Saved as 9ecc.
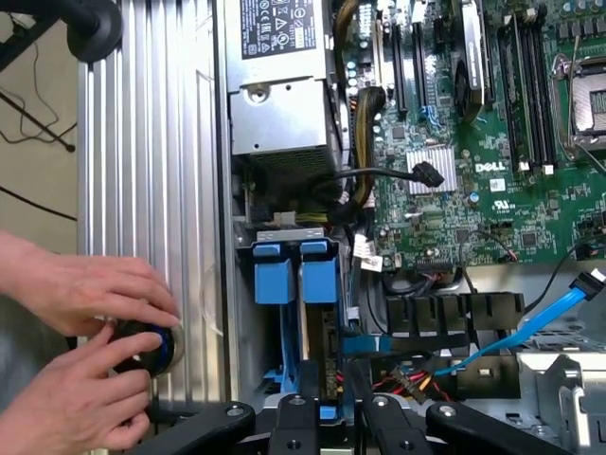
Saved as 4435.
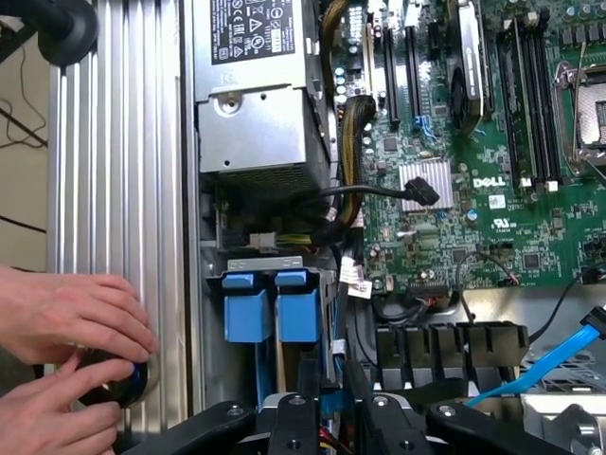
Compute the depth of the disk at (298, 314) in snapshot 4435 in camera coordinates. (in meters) The camera sees the disk at (298, 314) in snapshot 4435 at a depth of 0.211 meters.
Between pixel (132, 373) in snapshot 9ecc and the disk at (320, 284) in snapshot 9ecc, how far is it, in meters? Straight-line distance, the disk at (320, 284) in snapshot 9ecc to pixel (132, 373) in snapshot 9ecc: 0.228 meters.
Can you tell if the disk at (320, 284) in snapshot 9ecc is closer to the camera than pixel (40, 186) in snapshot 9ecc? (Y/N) Y.
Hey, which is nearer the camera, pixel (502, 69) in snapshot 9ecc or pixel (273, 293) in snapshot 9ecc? The nearer to the camera, of pixel (502, 69) in snapshot 9ecc and pixel (273, 293) in snapshot 9ecc, is pixel (273, 293) in snapshot 9ecc.
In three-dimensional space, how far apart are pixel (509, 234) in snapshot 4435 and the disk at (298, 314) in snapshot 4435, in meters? The real-world distance between pixel (509, 234) in snapshot 4435 and the disk at (298, 314) in snapshot 4435 is approximately 0.221 meters.
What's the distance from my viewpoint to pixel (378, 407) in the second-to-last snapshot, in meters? The z-distance from the camera to pixel (378, 407) in the second-to-last snapshot is 0.107 meters.
